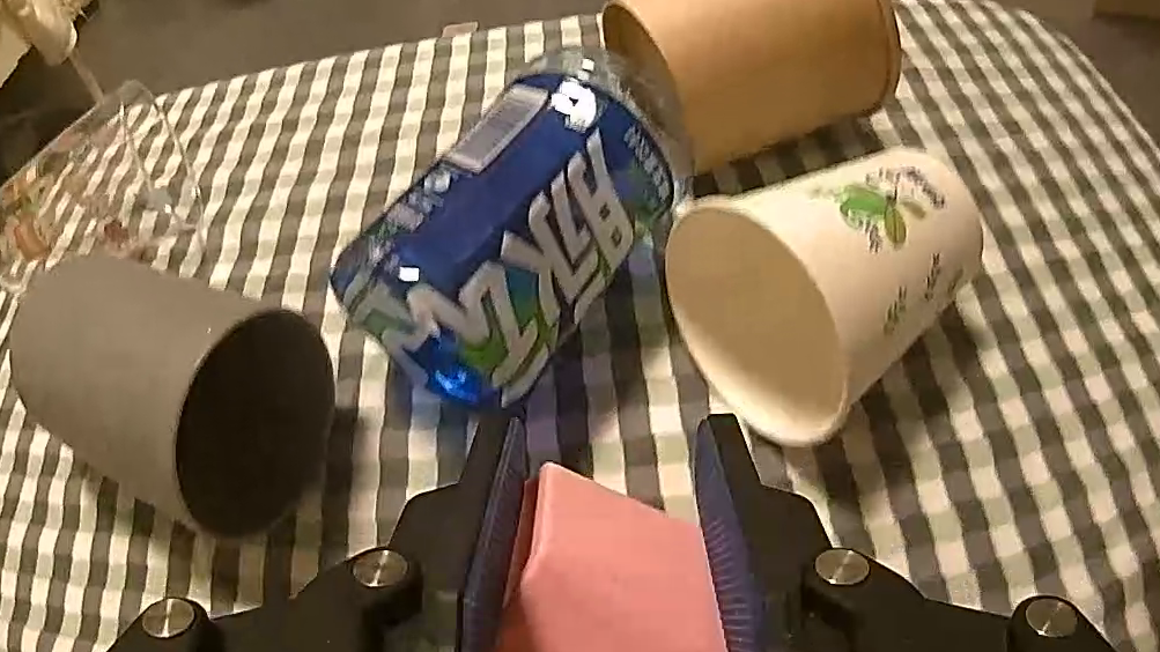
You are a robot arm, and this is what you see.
Prompt: Which way must the white printed paper cup seen at 802,290 move to reach the grey cup seen at 178,405, left or right?
Response: left

Prompt: The brown paper cup seen at 776,35 is the goal: which vertical direction on screen gets the white printed paper cup seen at 802,290 there?
Response: up

Prompt: From what you can see on screen, is the blue bottle up or down from the brown paper cup seen at 776,35?
Response: down

Prompt: hey, in this photo is the blue bottle on the left or right side of the grey cup seen at 178,405?
Response: right

